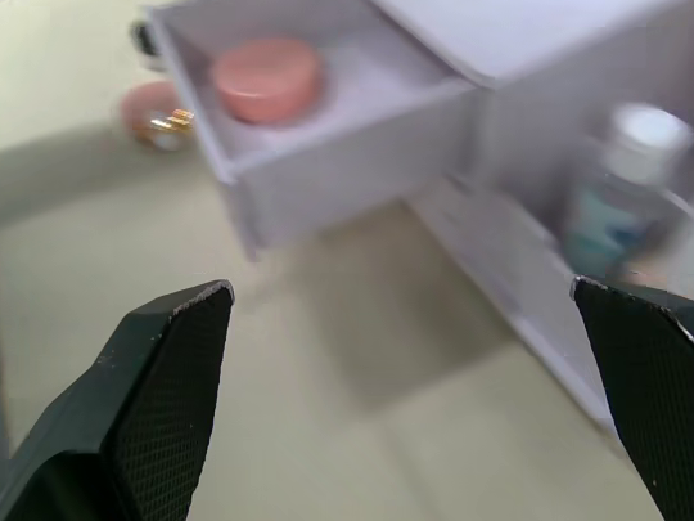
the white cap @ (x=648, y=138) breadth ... 2.5 cm.
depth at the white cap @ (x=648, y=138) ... 17.4 cm.
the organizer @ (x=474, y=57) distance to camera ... 18.9 cm.
